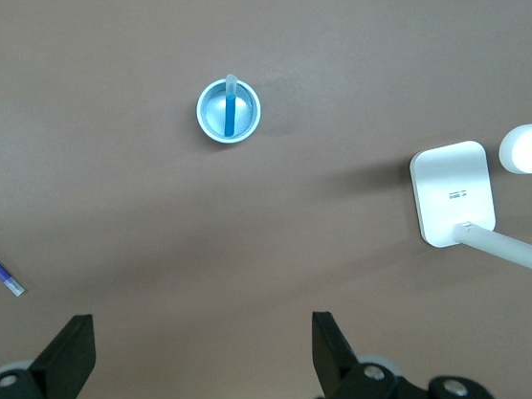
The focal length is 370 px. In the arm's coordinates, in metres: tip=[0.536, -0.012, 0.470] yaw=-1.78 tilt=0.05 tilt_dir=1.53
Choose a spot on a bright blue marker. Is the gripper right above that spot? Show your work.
Bright blue marker: at (231, 79)
Spot straight below the gripper: (232, 184)
Offset right in the picture ≈ 0.004 m
Offset up in the picture ≈ 0.160 m
Picture right, in the arm's axes = (cos(yaw), sin(yaw)) = (cos(-1.78), sin(-1.78)) = (-0.208, -0.978)
Picture up, in the arm's axes = (-sin(yaw), cos(yaw)) = (0.978, -0.208)
Move = offset right × picture right + offset up × picture up = 0.004 × (-0.208, -0.978) + 0.160 × (0.978, -0.208) = (0.156, -0.037) m
Goal = tip + move = (0.536, -0.012) + (0.156, -0.037) = (0.692, -0.049) m
Distance to move = √(0.156² + (-0.037)²) = 0.160 m
Lined up (within 0.02 m)? 0.160 ≥ 0.02, so no
